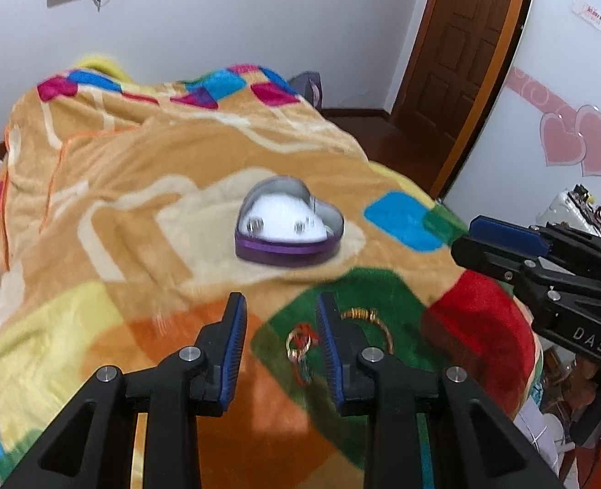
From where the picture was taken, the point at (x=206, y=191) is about 29 cm away.
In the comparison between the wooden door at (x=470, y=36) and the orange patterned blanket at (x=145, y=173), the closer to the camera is the orange patterned blanket.
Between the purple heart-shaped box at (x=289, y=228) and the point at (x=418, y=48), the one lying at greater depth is the point at (x=418, y=48).
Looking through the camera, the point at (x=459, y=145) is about 105 cm away.
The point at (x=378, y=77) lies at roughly 182 cm from the camera.
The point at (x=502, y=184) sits 95 cm from the camera.
